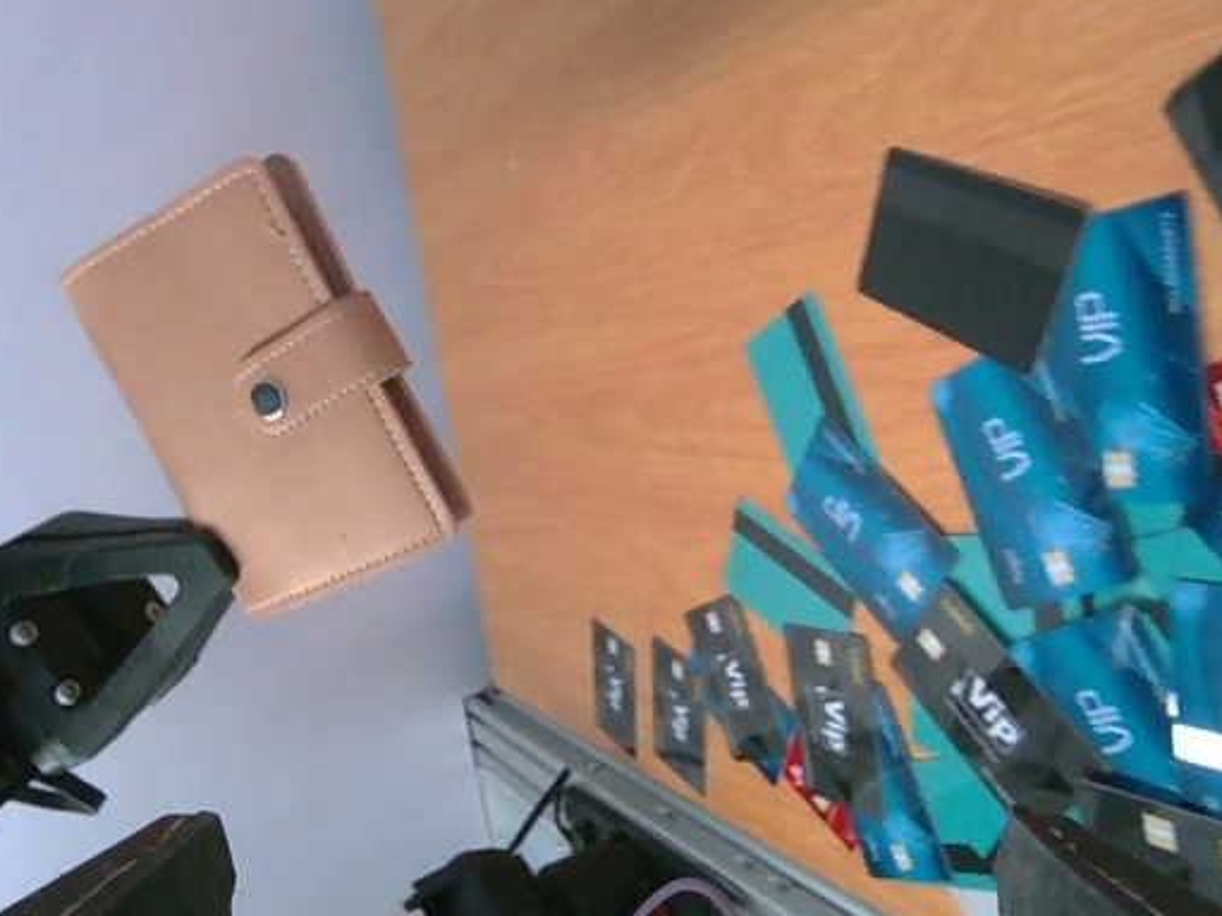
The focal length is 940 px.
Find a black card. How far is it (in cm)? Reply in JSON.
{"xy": [967, 252], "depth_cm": 31.4}
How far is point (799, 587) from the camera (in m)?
0.433
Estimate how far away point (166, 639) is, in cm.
26.6
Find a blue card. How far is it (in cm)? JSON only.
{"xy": [1048, 520], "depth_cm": 30.7}
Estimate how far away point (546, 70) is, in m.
0.526
